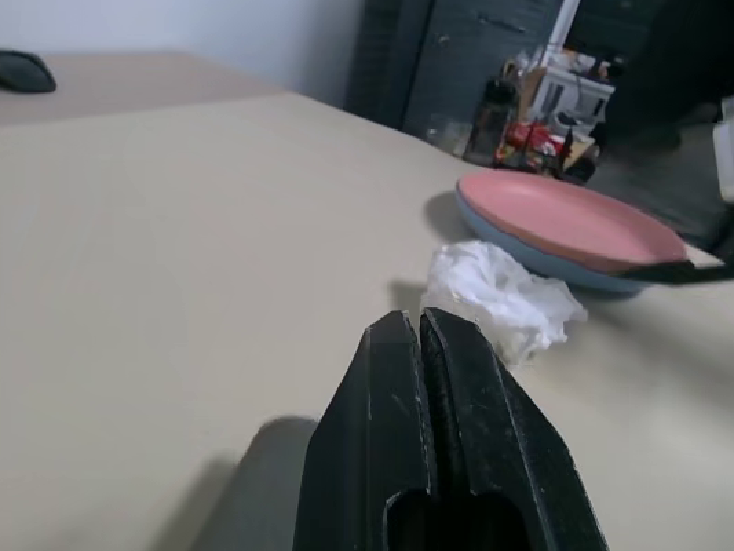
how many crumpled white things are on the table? just one
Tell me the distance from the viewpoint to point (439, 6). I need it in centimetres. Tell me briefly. Point (439, 6) is at a depth of 104.7 cm.
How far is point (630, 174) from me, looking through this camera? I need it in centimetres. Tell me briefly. The range from the camera to point (630, 174) is 90.0 cm.
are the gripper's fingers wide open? no, they're closed together
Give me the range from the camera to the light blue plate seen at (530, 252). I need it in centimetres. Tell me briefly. The distance from the camera to the light blue plate seen at (530, 252) is 38.7 cm.
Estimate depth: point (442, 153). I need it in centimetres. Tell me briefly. The camera is separated from point (442, 153) by 75.3 cm.
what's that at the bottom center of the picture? black gripper fingers
